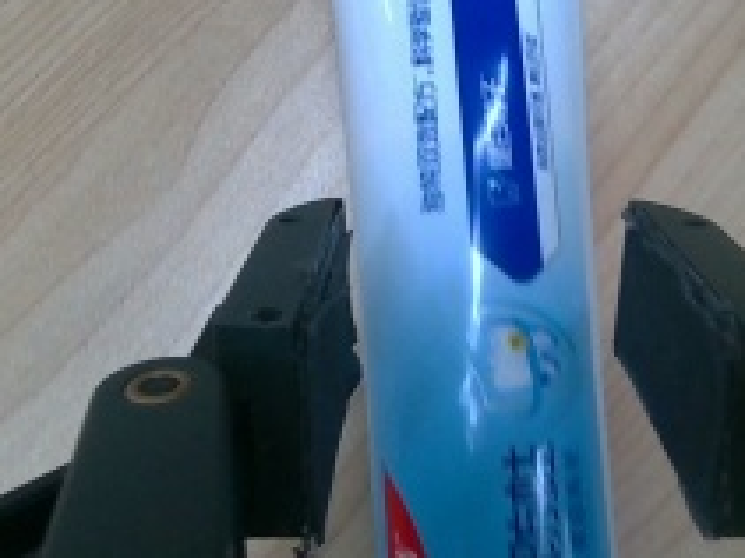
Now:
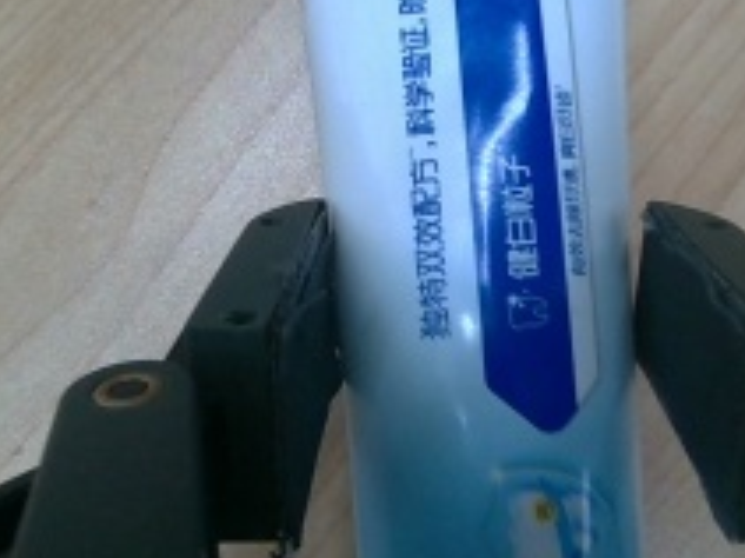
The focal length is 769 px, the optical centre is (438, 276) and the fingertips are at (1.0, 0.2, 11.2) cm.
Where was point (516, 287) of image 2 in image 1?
[494, 175]
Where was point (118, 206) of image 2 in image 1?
[170, 150]
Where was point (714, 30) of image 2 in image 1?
[658, 15]
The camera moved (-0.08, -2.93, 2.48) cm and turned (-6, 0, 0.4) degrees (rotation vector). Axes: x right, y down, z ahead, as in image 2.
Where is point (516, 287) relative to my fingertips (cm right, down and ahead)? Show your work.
Match in image 1: (494, 175)
Lens distortion: small
Without the rotation = (494, 175) rotated by (6, 0, -0.4) degrees = (494, 91)
Disparity in y = 91 - 287 = -196 px
Pixels from centre = 91 - 276 = -185 px
Depth = (focal length * move down - pixels from centre * move ahead) / disparity = (769 * (-2.93) - (-185) * 2.48) / (-196) = (-2253.17 - (-458.8)) / (-196) = -1794.37 / (-196) = 9.2 cm
Right of the camera = (x - centre x) * depth / focal length = (516 - 438) * 9.2 / 769 = 0.9 cm
Down from the camera = (y - centre y) * depth / focal length = (287 - 276) * 9.2 / 769 = 0.1 cm
From the fingertips = (right, down, depth) - fingertips = (0.9, 0.1, 9.2) - (1.0, 0.2, 11.2) = (-0.1, -0.1, -2.0) cm
Would the fingertips close on that exact spot? yes
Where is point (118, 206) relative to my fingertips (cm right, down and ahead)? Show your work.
Match in image 1: (170, 150)
Lens distortion: small
Without the rotation = (170, 150) rotated by (6, 0, -0.4) degrees = (163, 67)
Disparity in y = 67 - 206 = -139 px
Pixels from centre = 67 - 276 = -209 px
Depth = (focal length * move down - pixels from centre * move ahead) / disparity = (769 * (-2.93) - (-209) * 2.48) / (-139) = (-2253.17 - (-518.32)) / (-139) = -1734.85 / (-139) = 12.5 cm
Right of the camera = (x - centre x) * depth / focal length = (118 - 438) * 12.5 / 769 = -5.2 cm
Down from the camera = (y - centre y) * depth / focal length = (206 - 276) * 12.5 / 769 = -1.1 cm
From the fingertips = (right, down, depth) - fingertips = (-5.2, -1.1, 12.5) - (1.0, 0.2, 11.2) = (-6.2, -1.3, 1.3) cm
Would the fingertips close on that exact spot? no
